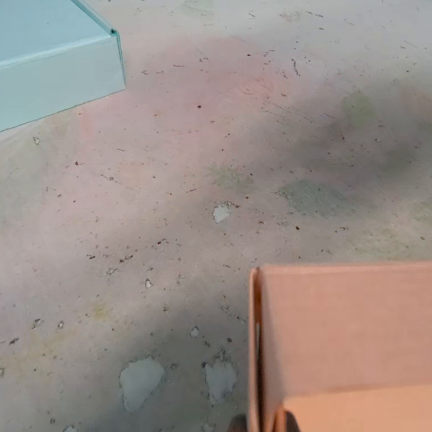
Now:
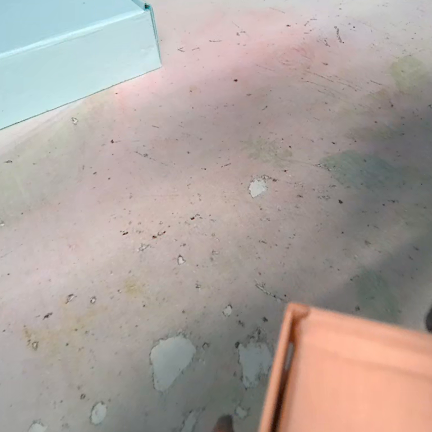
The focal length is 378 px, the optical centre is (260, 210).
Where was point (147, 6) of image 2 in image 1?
[113, 31]
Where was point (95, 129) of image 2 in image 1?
[58, 150]
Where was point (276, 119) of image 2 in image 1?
[238, 146]
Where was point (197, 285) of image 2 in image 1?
[164, 308]
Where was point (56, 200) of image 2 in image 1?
[18, 223]
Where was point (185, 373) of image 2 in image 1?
[154, 394]
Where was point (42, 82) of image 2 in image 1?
[3, 101]
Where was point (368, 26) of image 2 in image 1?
[322, 61]
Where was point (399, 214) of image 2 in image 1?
[349, 240]
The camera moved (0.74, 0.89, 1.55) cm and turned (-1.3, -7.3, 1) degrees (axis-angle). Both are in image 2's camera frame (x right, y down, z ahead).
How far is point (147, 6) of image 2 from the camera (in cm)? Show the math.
Same point in image 1: (113, 31)
Lens distortion: small, but non-square pixels can throw off triangulation
Estimated depth ≈ 27.2 cm
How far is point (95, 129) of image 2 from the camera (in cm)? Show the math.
Same point in image 1: (58, 150)
Lens distortion: small
With the camera's turn undone = (58, 150) rotated by (1.3, 7.3, -1) degrees = (115, 148)
Disparity in x = 115 - 95 = 20 px
Pixels from centre = 115 - 260 = -145 px
Depth = (focal length * move right - pixels from centre * move ahead) / disparity = (378 * 0.74 - (-145) * 1.55) / 20 = (279.72 - (-224.75)) / 20 = 504.47 / 20 = 25.2 cm
